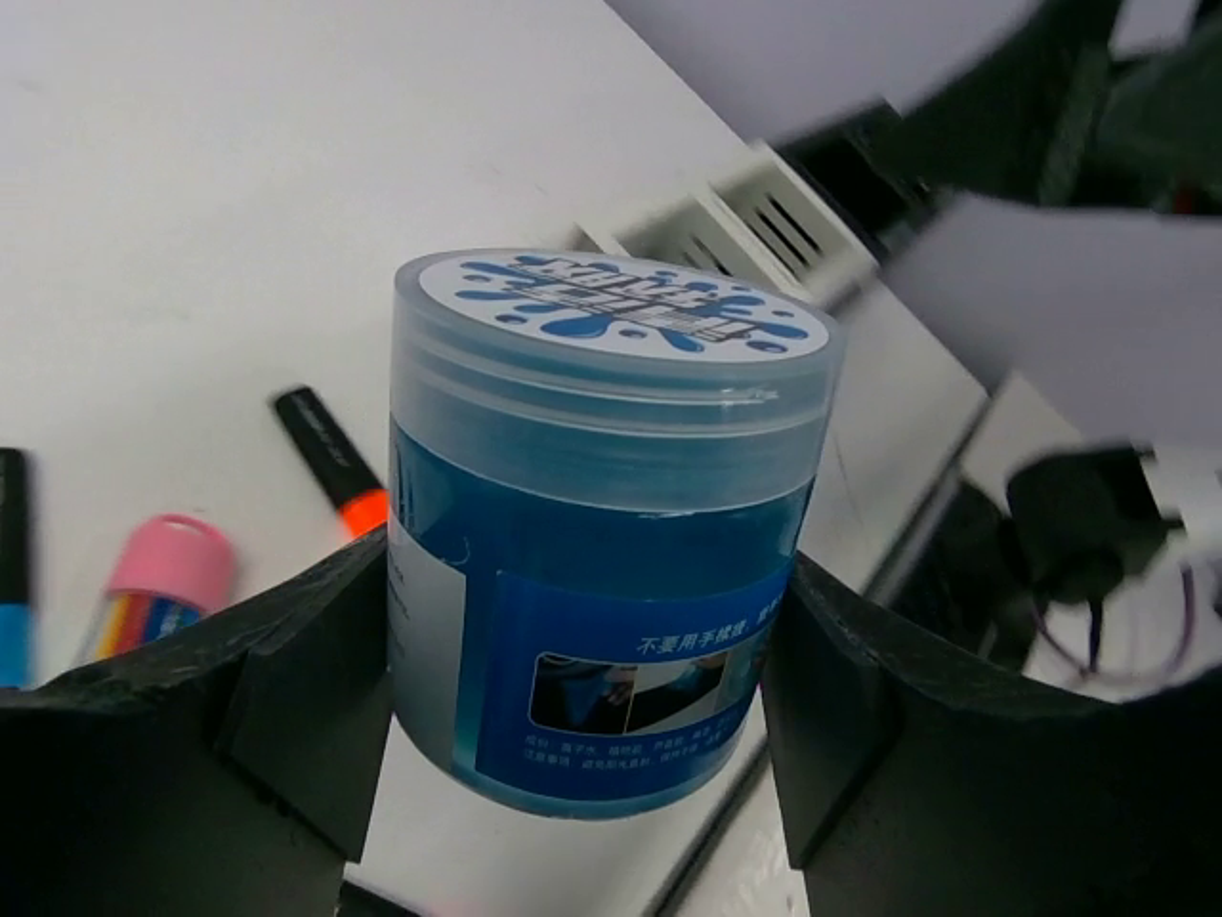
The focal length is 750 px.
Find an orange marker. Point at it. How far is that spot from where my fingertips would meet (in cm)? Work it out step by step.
Where the fingertips would meet: at (580, 549), depth ~ 14.9 cm
Orange marker: at (340, 472), depth ~ 37.1 cm
Ahead = object depth - fingertip depth = 37.1 - 14.9 = 22.2 cm
Right of the fingertips ~ -12.8 cm
Down from the fingertips ~ -1.3 cm
Total distance = sqrt(ahead**2 + right**2 + down**2) = sqrt(22.2**2 + (-12.8)**2 + (-1.3)**2) = 25.7 cm
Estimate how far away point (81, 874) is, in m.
0.063
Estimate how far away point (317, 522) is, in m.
0.369
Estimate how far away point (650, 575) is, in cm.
8.9
